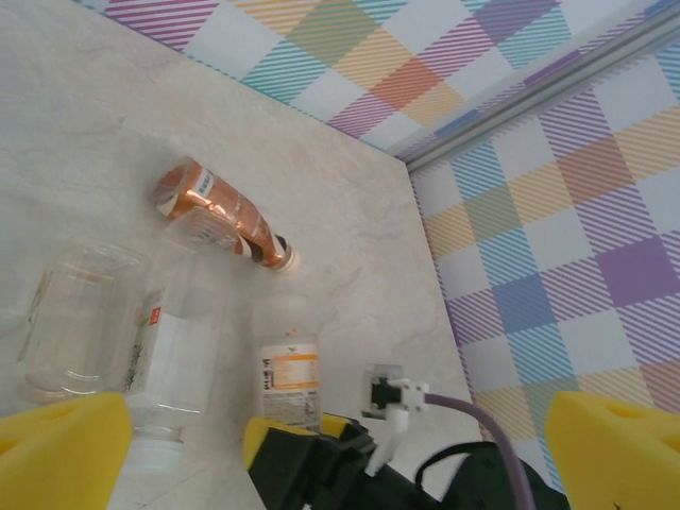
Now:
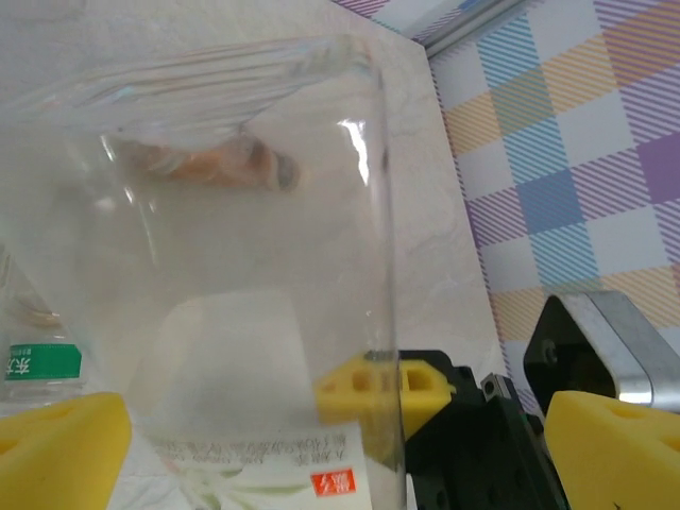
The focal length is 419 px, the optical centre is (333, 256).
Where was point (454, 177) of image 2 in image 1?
[434, 278]
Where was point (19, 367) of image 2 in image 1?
hidden
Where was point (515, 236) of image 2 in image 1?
[493, 335]
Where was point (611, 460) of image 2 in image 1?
on the gripper
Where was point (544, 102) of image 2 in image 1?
[512, 214]
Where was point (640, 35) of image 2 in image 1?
[586, 164]
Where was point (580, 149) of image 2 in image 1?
[547, 256]
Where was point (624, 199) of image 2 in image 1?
[589, 302]
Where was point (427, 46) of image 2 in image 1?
[408, 162]
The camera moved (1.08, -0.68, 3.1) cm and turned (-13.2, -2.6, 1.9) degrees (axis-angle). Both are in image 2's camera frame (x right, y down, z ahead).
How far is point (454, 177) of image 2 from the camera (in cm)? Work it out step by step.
Same point in image 1: (434, 278)
Lens distortion: small
With the camera's turn undone = (434, 278) rotated by (13.2, 2.6, -1.9) degrees = (455, 177)
Shift in x = 455 - 454 = 1 px, too small to triangulate
Depth by eye ≈ 71.7 cm
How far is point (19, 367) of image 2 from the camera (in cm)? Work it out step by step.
Same point in image 1: hidden, so can't triangulate
Depth by eye ≈ 22.0 cm
